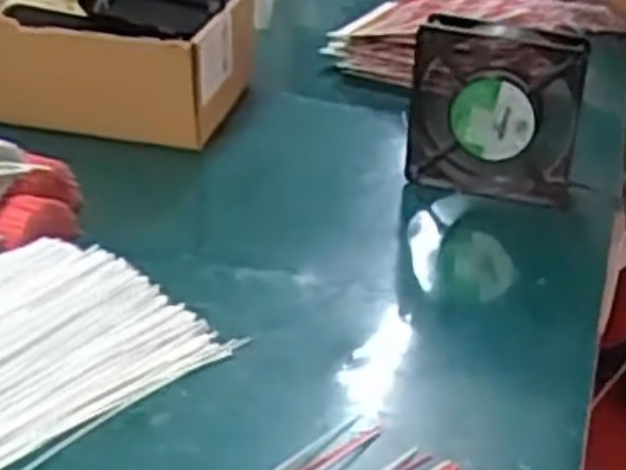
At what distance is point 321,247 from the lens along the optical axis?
0.629 m

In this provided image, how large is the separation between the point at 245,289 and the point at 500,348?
0.491ft

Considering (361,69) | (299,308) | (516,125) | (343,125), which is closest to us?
(299,308)

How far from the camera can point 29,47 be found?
714 millimetres

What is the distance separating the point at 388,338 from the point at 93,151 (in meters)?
0.290

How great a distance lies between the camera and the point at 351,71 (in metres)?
0.928

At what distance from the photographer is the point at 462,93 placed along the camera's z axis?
0.677 metres

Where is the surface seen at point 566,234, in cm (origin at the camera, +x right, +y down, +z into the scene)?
(18.2, -0.1, 68.2)

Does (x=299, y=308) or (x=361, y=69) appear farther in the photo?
(x=361, y=69)

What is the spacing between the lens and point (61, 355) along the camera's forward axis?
19.01 inches

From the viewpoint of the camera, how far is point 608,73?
1.071 m

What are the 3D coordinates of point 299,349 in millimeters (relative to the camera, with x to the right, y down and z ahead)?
(-6, 61, 530)

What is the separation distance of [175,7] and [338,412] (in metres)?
0.412

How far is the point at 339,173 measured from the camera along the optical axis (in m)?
0.717

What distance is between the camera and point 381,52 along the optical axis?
90.7 centimetres

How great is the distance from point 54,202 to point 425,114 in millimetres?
250

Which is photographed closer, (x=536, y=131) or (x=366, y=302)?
(x=366, y=302)

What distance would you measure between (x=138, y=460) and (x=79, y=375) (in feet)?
0.182

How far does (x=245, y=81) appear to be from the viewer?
33.94 inches

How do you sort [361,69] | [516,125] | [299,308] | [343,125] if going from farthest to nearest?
[361,69]
[343,125]
[516,125]
[299,308]

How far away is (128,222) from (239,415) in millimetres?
184

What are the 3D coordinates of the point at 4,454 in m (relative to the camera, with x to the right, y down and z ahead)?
(-0.125, 0.091, 0.437)
